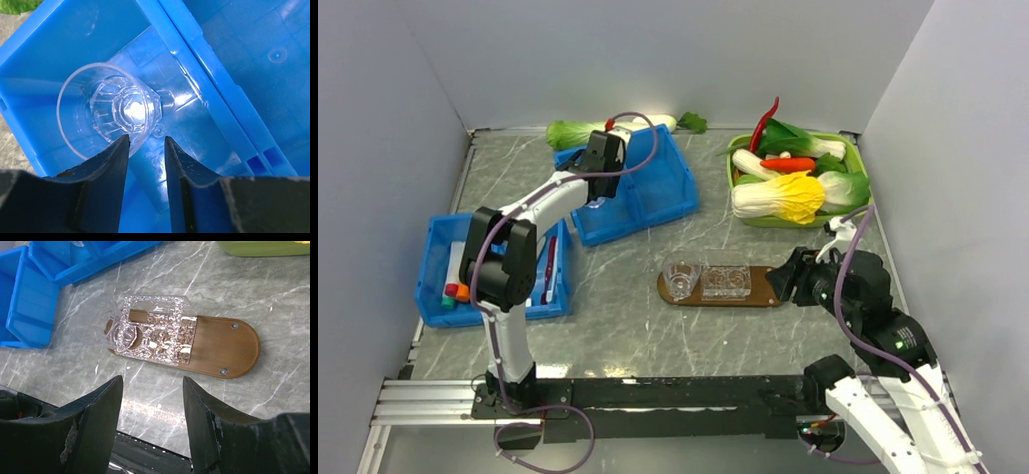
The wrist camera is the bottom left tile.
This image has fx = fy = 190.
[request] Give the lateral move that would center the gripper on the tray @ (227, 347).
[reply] 0.12m to the right
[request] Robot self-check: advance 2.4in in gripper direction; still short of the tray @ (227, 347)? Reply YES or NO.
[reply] YES
